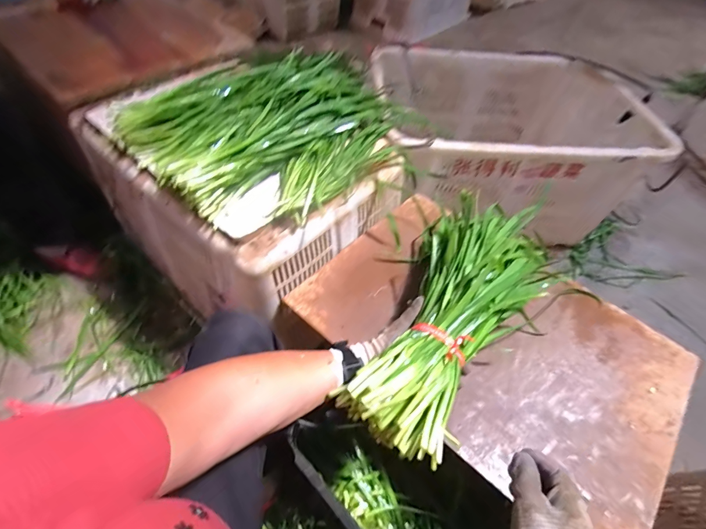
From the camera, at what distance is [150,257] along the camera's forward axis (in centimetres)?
87.4

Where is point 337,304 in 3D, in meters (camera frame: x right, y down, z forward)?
(-0.025, 0.065, 0.597)

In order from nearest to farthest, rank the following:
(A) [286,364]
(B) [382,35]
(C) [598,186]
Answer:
(A) [286,364]
(C) [598,186]
(B) [382,35]

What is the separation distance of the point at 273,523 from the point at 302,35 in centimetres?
204.0

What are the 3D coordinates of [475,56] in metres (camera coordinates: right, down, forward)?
(0.368, -0.624, 1.092)

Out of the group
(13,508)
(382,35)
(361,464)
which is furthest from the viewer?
(382,35)

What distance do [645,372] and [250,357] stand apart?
57.5cm

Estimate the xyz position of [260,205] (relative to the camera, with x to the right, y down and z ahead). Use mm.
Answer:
(-149, -95, 590)

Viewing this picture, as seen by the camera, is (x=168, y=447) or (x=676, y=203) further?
(x=676, y=203)

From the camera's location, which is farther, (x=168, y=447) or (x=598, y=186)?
(x=598, y=186)

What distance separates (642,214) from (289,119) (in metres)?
1.22

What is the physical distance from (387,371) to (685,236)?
3.838 feet

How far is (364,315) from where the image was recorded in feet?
1.92

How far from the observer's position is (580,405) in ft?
1.69

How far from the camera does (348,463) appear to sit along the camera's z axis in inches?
22.31

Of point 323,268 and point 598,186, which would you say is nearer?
point 323,268

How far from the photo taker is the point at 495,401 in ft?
1.66

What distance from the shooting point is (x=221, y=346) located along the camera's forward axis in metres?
0.45

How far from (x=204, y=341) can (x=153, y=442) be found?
0.594 feet

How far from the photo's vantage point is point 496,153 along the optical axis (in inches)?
30.73

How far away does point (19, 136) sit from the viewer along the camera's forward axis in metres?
0.80

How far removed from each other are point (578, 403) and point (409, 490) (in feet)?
0.95

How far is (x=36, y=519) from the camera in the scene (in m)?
0.18
